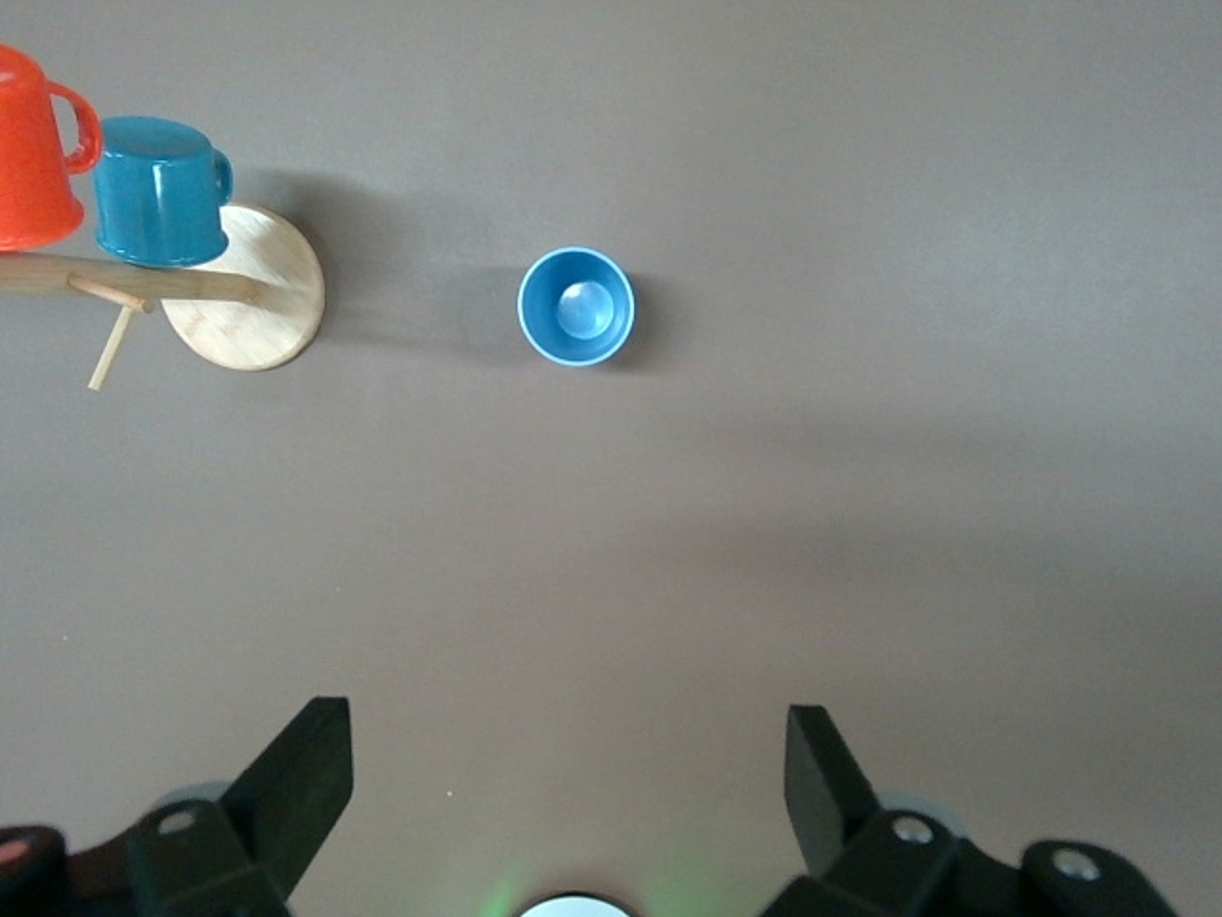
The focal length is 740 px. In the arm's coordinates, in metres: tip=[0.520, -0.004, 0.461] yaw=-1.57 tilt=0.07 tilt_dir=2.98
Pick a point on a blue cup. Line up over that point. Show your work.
Blue cup: at (163, 186)
Where the gripper would land: (611, 455)
Error right in the picture ~ -0.259 m
Error up in the picture ~ 0.189 m
Picture right, in the arm's axes = (cos(yaw), sin(yaw)) = (cos(-1.57), sin(-1.57)) = (0.001, -1.000)
Picture up, in the arm's axes = (-sin(yaw), cos(yaw)) = (1.000, 0.001)
Move = error right * picture right + error up * picture up = -0.259 * (0.001, -1.000) + 0.189 * (1.000, 0.001) = (0.189, 0.259) m
New position = tip + move = (0.520, -0.004) + (0.189, 0.259) = (0.709, 0.255) m
Length of the move = sqrt(0.189**2 + 0.259**2) = 0.321 m
Lined up already (within 0.02 m)? 0.321 >= 0.02, so no
